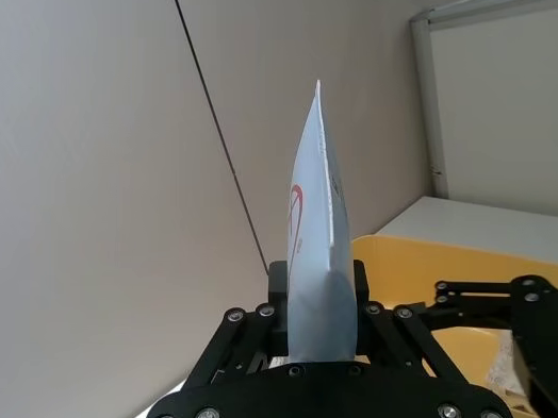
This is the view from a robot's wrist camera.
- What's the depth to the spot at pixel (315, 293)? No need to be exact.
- 14 cm.
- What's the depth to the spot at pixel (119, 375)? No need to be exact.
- 52 cm.
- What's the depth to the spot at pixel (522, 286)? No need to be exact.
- 19 cm.
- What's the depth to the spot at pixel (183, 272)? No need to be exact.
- 56 cm.
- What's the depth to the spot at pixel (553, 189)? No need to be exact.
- 72 cm.
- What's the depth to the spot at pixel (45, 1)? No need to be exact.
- 40 cm.
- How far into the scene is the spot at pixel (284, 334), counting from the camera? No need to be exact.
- 15 cm.
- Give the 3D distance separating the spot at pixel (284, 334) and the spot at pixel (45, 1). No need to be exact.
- 41 cm.
